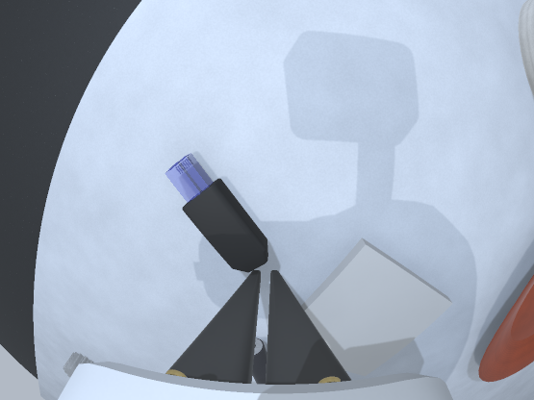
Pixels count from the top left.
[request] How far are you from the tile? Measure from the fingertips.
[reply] 59 mm
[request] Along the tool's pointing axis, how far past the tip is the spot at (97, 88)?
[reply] 5 mm
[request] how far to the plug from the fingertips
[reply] 39 mm
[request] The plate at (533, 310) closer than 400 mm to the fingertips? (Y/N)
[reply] Y
